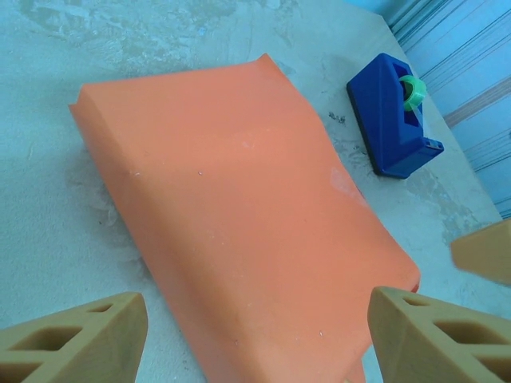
[request] Which is nearer the fingertip pads, the paper near (x=248, y=216) or the blue tape dispenser near (x=391, y=116)?
[reply] The paper.
